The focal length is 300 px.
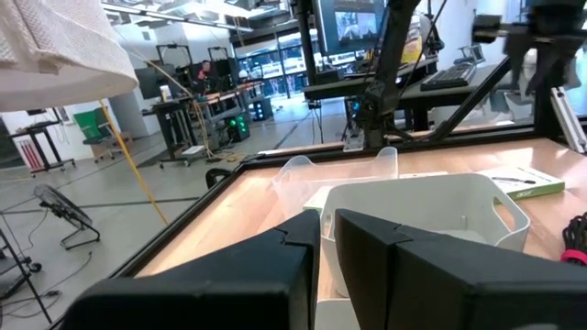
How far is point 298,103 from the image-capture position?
4.642 meters

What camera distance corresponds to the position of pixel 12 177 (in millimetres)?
4395

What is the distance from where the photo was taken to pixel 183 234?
56.8 cm

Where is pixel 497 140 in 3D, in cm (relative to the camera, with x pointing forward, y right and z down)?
(69.2, 47.4, -6.5)

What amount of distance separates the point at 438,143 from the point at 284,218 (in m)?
0.443

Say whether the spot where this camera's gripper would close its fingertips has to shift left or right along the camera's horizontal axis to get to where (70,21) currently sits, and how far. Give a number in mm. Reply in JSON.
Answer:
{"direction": "left", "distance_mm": 84}

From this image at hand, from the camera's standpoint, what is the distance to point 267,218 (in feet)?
1.856

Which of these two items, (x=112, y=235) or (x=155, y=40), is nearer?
(x=112, y=235)

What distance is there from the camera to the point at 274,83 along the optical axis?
15.067ft

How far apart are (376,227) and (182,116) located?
417.0cm

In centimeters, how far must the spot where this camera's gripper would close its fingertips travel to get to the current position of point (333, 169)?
61.7

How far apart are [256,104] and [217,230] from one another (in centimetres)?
419.4

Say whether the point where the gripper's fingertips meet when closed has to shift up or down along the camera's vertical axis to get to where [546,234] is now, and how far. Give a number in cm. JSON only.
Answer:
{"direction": "down", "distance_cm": 6.6}

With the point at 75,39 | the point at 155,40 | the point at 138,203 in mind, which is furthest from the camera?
the point at 155,40

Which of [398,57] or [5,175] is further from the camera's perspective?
[5,175]

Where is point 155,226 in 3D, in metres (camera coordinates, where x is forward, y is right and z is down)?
(2.477, -1.178, 0.492)

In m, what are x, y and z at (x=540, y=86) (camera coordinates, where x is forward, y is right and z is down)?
(0.632, 0.527, -0.176)

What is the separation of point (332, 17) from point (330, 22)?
0.020 meters

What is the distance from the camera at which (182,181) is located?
3.283m

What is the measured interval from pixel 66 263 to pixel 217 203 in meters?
2.213

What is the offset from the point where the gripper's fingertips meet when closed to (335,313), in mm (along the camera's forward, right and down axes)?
(125, 21, 96)

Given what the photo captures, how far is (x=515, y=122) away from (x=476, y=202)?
0.490 m

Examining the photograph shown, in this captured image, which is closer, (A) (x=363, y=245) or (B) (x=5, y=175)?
(A) (x=363, y=245)

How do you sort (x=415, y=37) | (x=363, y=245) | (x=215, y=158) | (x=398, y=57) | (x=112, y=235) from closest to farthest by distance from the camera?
(x=363, y=245) → (x=398, y=57) → (x=415, y=37) → (x=112, y=235) → (x=215, y=158)

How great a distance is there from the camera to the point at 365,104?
727 millimetres

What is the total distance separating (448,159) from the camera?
2.166 feet

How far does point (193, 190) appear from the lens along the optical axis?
297.2cm
